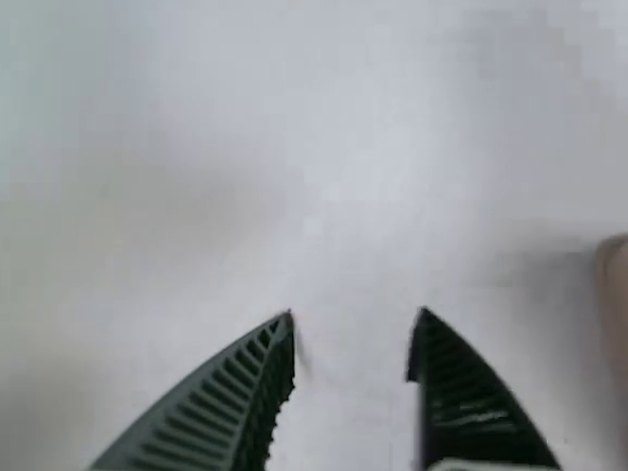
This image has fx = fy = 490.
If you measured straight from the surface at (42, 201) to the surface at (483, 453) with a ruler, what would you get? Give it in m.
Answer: 0.183 m.
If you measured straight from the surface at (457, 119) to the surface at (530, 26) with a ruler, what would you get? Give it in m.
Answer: 0.052 m.
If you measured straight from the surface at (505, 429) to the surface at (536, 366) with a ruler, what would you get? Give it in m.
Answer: 0.130 m.
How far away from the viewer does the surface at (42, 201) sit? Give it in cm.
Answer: 19.4 cm.
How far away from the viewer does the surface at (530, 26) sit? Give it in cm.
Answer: 21.1 cm.
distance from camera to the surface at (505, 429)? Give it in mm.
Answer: 85 mm.
